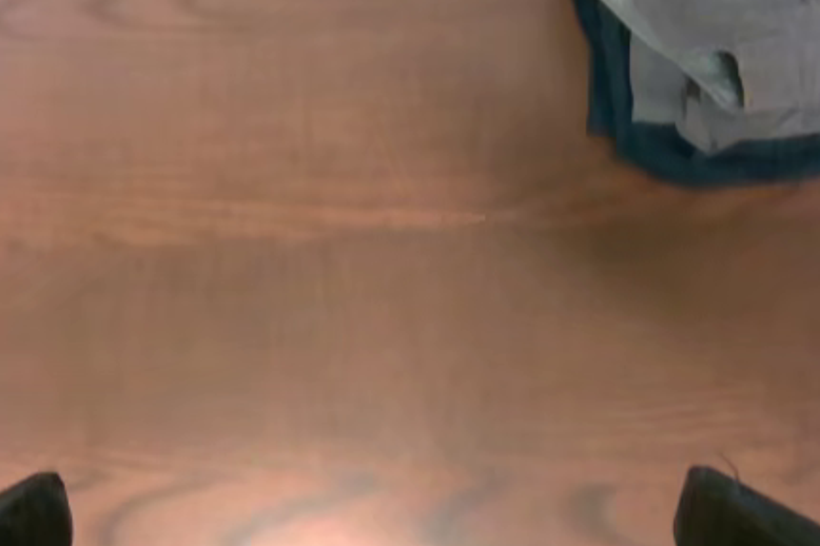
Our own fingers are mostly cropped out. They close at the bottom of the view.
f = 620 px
The fingertips would come level with the grey cloth located at [819, 40] after a forward move of 31.9cm.
To center on the grey cloth located at [819, 40], the arm must translate right.
In the camera picture, the jaws need to travel toward the grey cloth located at [819, 40] by going up.
